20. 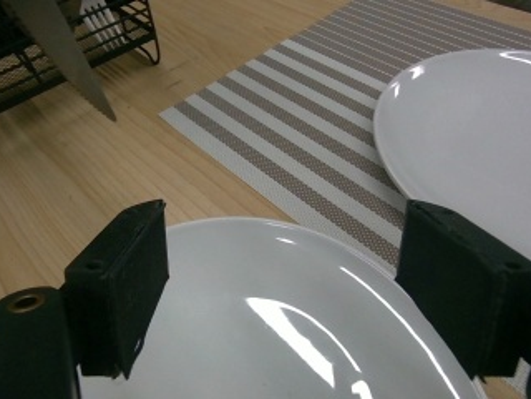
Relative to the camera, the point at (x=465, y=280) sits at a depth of 74 mm.
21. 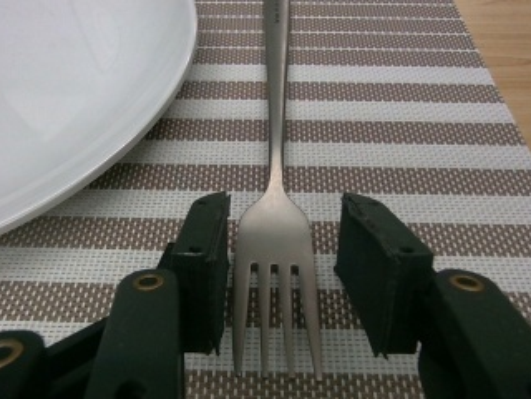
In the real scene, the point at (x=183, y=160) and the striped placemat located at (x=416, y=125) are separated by 91 mm, point to point.
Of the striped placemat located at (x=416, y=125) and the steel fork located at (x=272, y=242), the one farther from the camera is the striped placemat.
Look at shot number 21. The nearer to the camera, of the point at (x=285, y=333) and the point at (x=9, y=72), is the point at (x=285, y=333).
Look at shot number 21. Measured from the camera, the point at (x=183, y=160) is 131 mm away.
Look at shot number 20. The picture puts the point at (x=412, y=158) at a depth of 232 mm.
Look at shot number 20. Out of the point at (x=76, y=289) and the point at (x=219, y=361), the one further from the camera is the point at (x=219, y=361).
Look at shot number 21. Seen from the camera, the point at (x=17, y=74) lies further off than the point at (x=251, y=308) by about 56 mm.
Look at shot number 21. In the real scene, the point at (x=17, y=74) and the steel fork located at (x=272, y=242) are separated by 135 mm, point to point.
